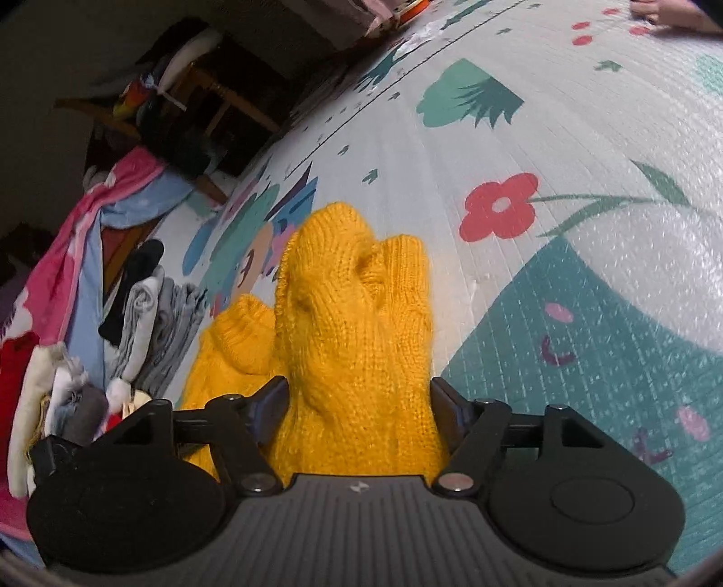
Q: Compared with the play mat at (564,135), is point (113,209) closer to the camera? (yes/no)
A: No
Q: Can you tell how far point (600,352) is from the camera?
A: 109 mm
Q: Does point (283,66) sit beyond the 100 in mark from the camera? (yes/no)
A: No
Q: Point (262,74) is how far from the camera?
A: 1089 mm
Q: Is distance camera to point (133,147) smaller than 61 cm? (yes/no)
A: No
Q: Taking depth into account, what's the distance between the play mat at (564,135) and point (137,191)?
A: 1184 mm
